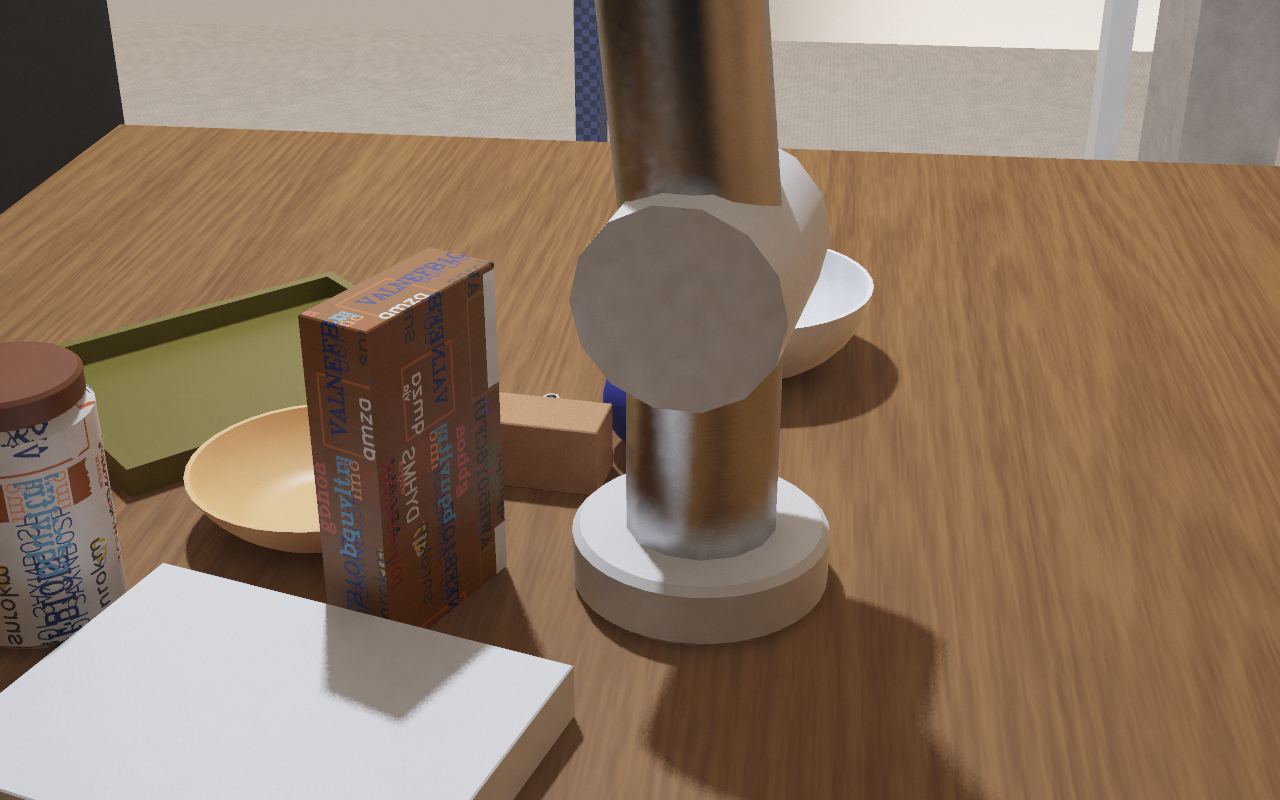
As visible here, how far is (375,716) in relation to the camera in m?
0.72

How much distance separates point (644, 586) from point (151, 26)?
16.910 feet

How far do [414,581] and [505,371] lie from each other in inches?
12.19

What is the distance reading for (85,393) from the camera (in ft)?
2.61

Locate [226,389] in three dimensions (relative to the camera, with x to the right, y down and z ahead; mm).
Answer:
(-268, -7, 1065)

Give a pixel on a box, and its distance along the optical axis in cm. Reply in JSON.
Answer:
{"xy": [407, 437], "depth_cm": 77.3}

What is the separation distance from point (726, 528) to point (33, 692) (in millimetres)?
332

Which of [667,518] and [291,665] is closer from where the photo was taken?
[291,665]

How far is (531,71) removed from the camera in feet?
16.43

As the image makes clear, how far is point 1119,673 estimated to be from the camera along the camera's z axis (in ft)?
2.61

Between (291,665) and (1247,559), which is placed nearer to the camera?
(291,665)

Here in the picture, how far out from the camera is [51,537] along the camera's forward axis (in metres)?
0.79

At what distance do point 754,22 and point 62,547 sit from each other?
411 millimetres

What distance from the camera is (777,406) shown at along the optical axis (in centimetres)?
81.0

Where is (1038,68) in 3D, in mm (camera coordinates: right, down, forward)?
(1224, -1018, 5038)

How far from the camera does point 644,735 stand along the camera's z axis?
2.470 ft

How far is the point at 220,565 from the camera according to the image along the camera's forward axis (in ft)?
2.89

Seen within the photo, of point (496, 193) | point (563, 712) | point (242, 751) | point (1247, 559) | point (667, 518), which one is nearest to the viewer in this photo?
point (242, 751)
